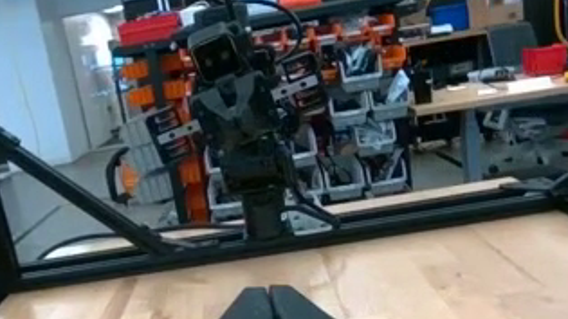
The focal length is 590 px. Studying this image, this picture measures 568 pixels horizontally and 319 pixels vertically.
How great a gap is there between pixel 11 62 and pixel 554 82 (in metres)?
3.994

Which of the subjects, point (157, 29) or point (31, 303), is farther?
point (157, 29)

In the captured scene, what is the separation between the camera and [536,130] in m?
3.643

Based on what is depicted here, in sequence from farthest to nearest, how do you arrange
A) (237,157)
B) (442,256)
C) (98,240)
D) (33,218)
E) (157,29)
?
(33,218), (157,29), (98,240), (237,157), (442,256)

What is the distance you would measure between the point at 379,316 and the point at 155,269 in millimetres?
317

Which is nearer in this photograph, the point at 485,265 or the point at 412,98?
the point at 485,265

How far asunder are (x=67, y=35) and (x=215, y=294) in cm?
459.2

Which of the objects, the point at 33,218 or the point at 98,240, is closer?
the point at 98,240

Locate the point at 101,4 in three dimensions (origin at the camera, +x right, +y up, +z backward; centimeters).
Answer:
(-148.7, 125.8, -471.4)

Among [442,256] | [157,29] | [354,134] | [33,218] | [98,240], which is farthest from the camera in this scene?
[33,218]

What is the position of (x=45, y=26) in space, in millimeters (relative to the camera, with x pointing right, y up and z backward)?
(-1946, 1092, -4662)

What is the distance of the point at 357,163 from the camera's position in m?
2.301

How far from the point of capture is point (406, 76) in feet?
7.373

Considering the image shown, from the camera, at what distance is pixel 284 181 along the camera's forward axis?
74.3 cm

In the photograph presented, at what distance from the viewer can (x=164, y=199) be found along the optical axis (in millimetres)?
2745

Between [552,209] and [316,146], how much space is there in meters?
1.483

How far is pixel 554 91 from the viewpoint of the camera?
2.265m

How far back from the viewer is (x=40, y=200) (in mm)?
3480

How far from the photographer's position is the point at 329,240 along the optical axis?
0.752m

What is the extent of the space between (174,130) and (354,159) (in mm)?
1777

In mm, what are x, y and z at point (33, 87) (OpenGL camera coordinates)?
(-2070, 600, -4665)

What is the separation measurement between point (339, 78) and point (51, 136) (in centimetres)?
331.2

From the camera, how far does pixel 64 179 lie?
2.356ft
